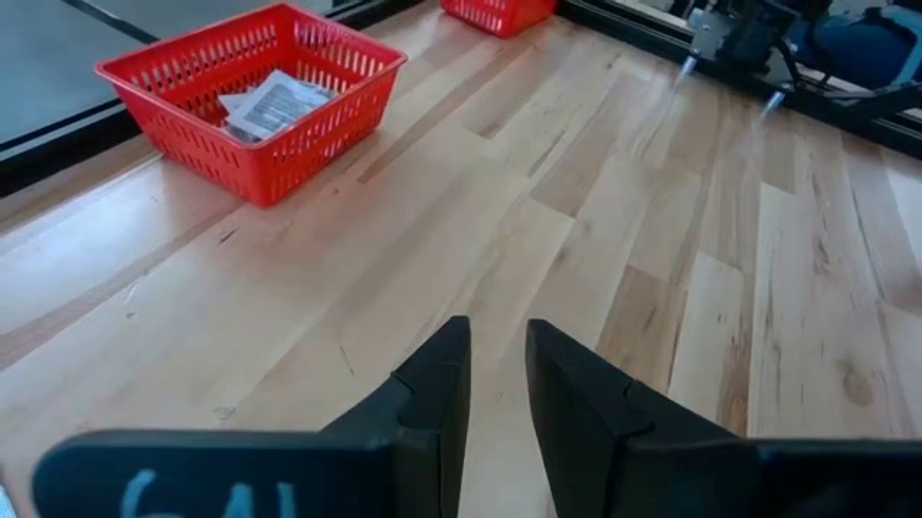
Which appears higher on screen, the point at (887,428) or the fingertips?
the fingertips
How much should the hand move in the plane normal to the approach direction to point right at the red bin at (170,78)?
left by 19.6 cm, up by 6.6 cm
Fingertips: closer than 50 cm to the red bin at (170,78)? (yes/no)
yes
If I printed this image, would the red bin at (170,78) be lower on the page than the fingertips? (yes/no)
no
